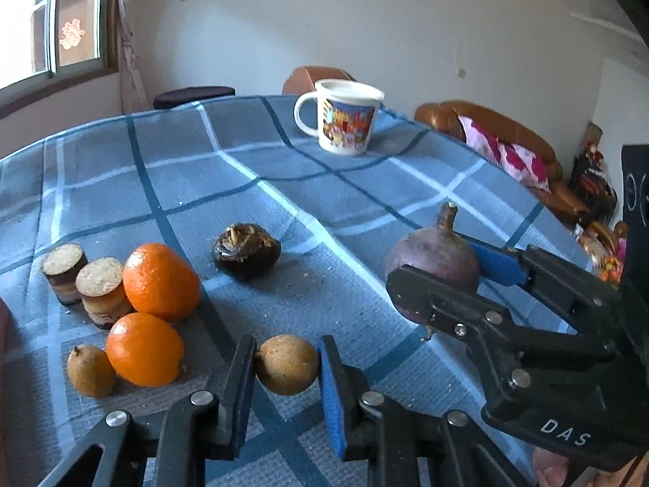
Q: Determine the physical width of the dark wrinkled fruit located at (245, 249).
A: about 40 mm
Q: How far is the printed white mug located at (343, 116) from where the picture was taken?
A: about 333 mm
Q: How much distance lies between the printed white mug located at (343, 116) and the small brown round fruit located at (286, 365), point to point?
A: about 341 mm
